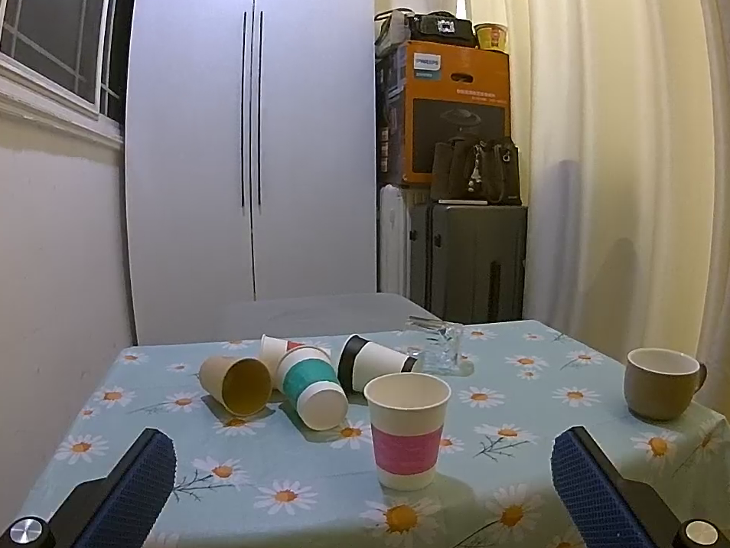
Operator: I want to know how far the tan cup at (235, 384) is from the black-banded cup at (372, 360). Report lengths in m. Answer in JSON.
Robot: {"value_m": 0.169}
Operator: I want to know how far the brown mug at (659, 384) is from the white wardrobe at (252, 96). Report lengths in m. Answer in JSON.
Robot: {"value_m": 1.690}
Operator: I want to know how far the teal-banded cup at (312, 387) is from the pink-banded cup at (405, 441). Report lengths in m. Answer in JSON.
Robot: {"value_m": 0.154}
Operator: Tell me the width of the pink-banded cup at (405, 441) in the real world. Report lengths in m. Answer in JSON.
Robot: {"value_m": 0.060}
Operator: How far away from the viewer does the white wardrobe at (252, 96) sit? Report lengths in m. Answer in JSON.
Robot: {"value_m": 1.674}
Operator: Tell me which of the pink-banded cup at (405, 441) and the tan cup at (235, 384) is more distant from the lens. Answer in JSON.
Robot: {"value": "tan cup"}
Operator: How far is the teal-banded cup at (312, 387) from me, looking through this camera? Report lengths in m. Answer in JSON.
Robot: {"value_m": 0.501}
